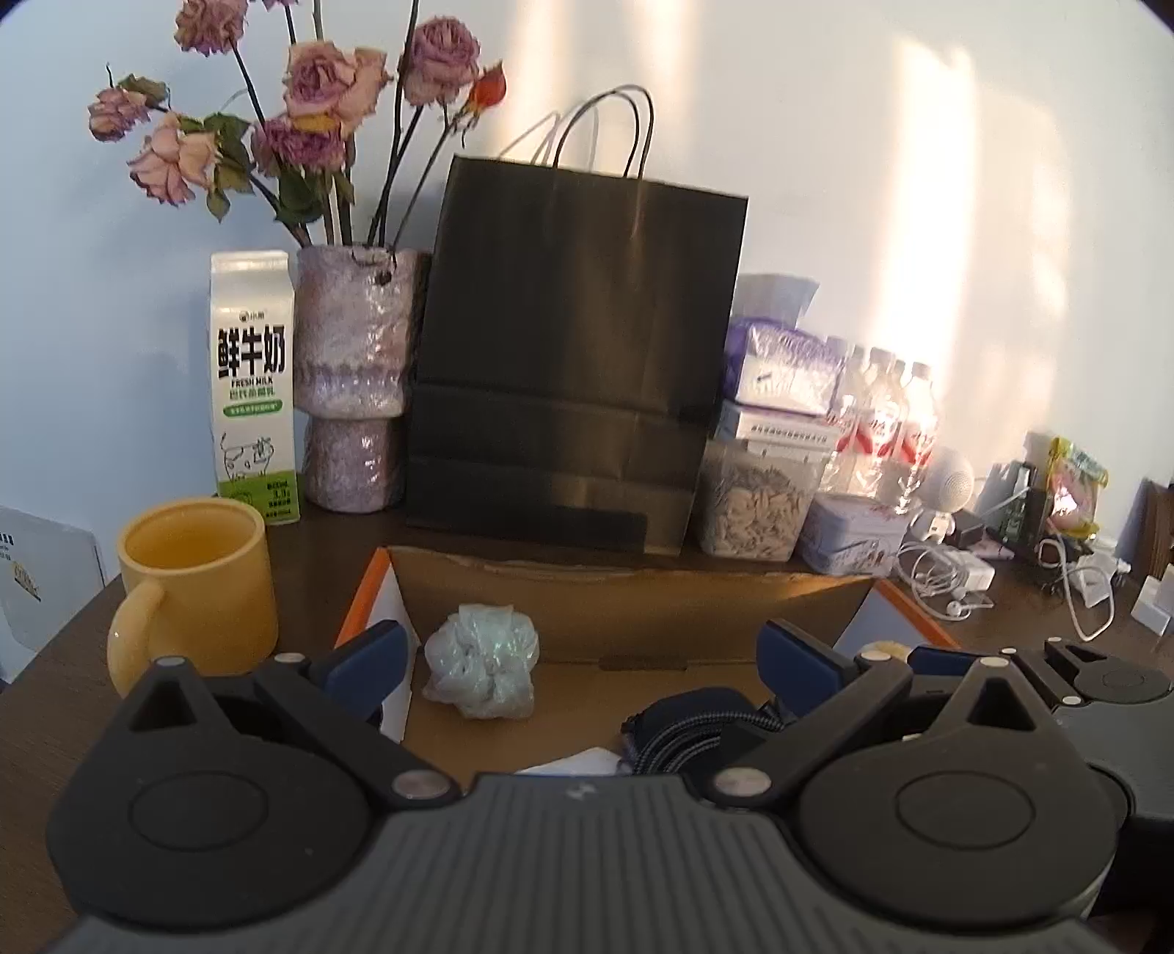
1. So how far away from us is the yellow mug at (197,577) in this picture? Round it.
0.22 meters
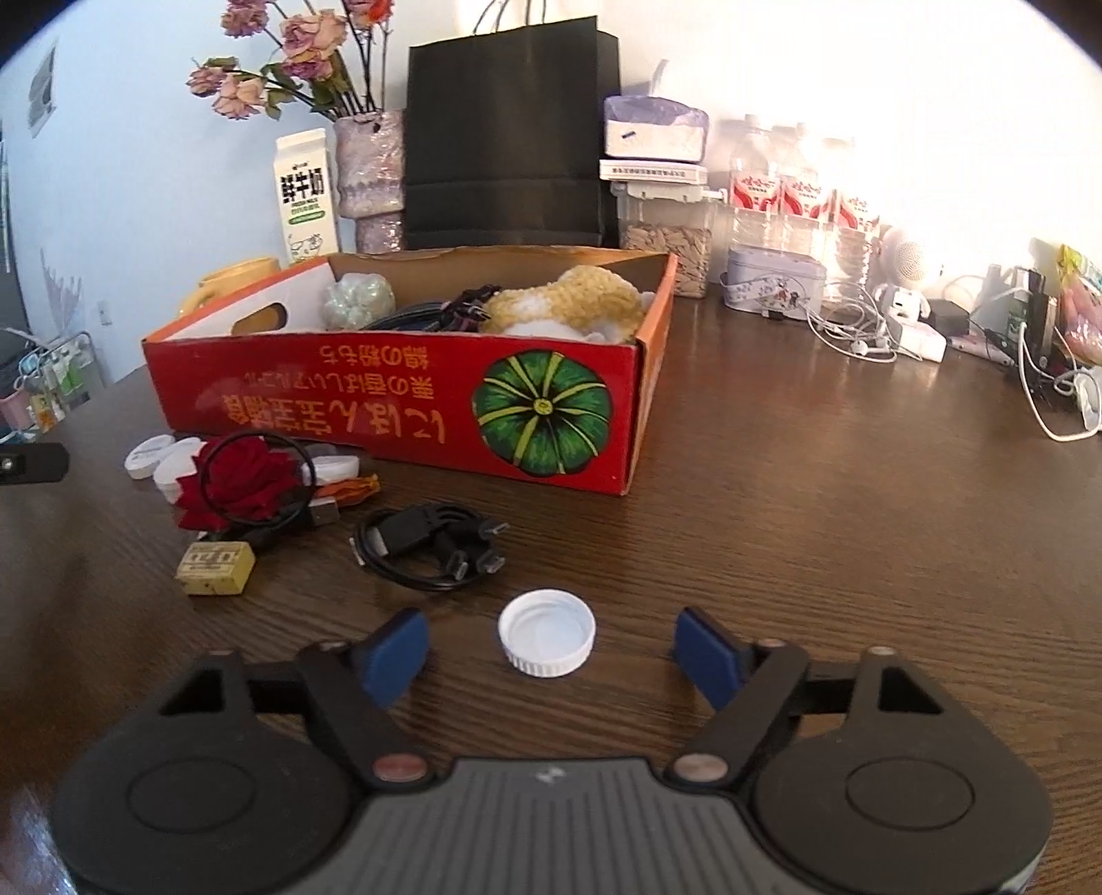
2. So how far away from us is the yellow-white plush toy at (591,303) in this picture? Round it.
0.28 meters
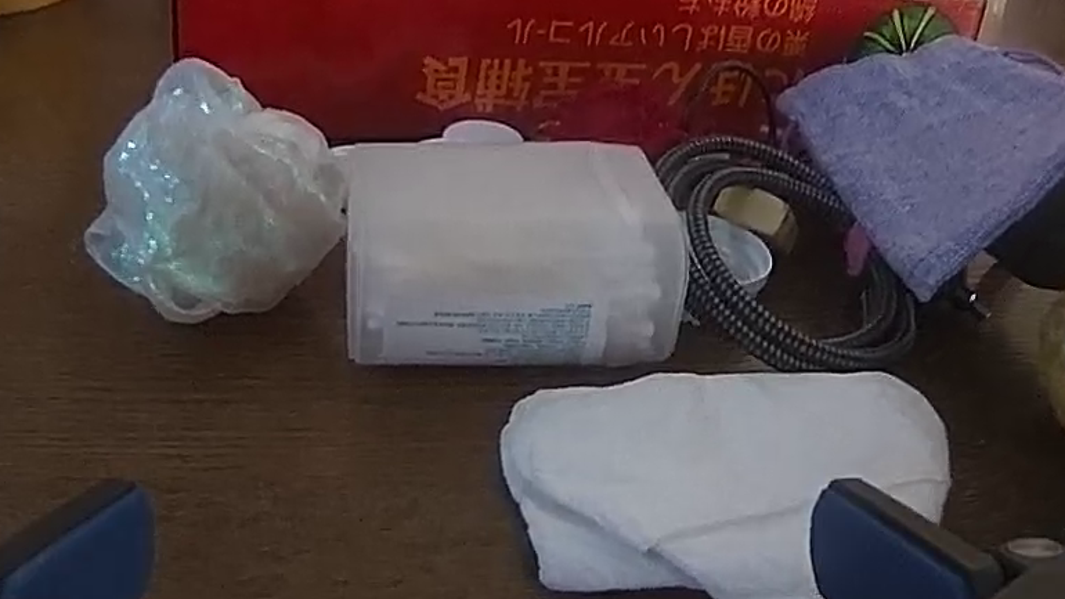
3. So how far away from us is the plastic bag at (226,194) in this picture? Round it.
0.25 meters
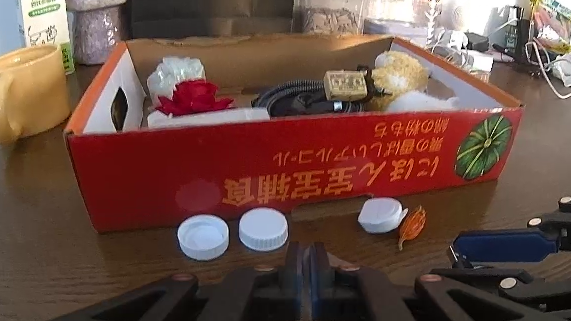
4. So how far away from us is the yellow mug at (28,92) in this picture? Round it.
0.29 meters
